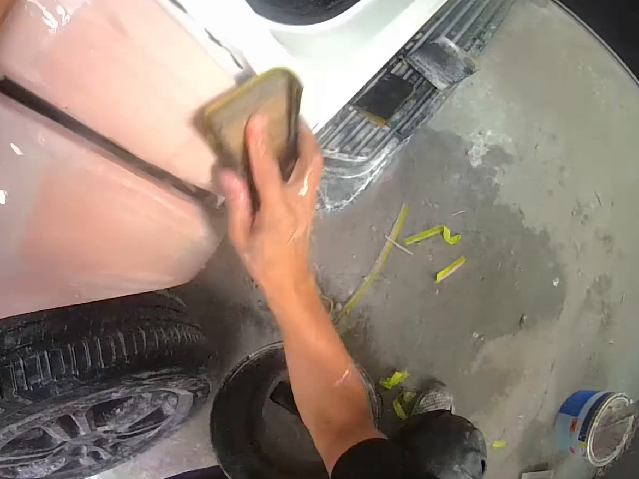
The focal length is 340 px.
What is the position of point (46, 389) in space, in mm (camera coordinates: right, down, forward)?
(-332, 203, 290)

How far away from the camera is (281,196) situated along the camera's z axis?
27.9cm

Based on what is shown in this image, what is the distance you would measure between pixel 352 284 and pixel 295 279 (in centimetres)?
57.8

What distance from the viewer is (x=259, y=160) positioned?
262 millimetres

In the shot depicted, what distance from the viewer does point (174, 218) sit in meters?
0.306

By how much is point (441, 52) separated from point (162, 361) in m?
0.768

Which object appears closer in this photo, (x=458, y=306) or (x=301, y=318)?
(x=301, y=318)

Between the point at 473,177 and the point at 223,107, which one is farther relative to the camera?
the point at 473,177

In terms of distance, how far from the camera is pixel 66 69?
0.136 meters

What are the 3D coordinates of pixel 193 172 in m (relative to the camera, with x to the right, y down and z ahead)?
(-0.113, -0.062, 0.284)

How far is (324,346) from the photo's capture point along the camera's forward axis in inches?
13.73

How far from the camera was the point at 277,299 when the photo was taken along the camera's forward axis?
1.064 feet

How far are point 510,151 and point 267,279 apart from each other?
0.916 m

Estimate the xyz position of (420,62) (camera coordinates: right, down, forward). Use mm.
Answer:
(224, -337, 581)

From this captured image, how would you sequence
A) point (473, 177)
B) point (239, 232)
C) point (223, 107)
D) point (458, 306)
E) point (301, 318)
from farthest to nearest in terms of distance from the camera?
point (473, 177) → point (458, 306) → point (301, 318) → point (239, 232) → point (223, 107)

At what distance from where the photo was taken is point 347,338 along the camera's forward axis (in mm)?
835

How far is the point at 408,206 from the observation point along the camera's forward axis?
0.930 metres

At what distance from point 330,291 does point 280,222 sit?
638 millimetres

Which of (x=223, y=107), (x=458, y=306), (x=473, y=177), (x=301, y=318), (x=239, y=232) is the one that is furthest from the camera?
(x=473, y=177)

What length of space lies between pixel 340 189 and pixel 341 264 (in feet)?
1.308

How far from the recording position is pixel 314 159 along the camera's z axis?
29.3 centimetres

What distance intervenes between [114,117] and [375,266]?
0.777 m
